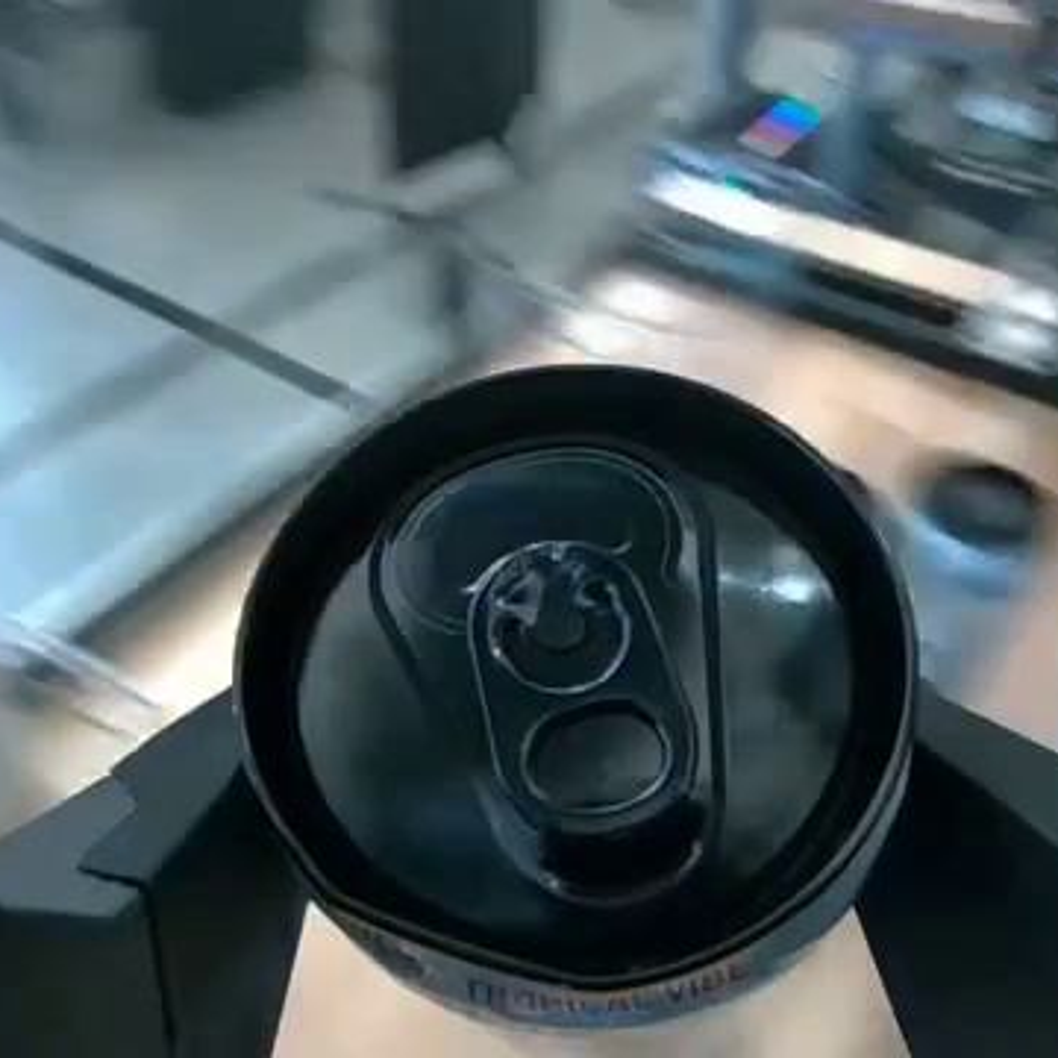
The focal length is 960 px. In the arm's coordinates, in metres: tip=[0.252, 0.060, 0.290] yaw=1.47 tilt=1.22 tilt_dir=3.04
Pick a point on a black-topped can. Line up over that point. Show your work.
Black-topped can: at (580, 645)
Where the gripper would land: (585, 703)
Error right in the picture ≈ -0.003 m
Error up in the picture ≈ -0.015 m (as if seen from straight overhead; perspective puts the point's pixel above the landing spot)
Picture right, in the arm's axes = (cos(yaw), sin(yaw)) = (cos(1.47), sin(1.47)) = (0.101, 0.995)
Picture up, in the arm's axes = (-sin(yaw), cos(yaw)) = (-0.995, 0.101)
Move = error right · picture right + error up · picture up = -0.003 · (0.101, 0.995) + (-0.015) · (-0.995, 0.101) = (0.015, -0.005) m
Goal = tip + move = (0.252, 0.060) + (0.015, -0.005) = (0.267, 0.055) m
Length of the move = √(0.015² + (-0.005)²) = 0.016 m
Lined up before moving (within 0.02 m)? 0.016 < 0.02, so yes
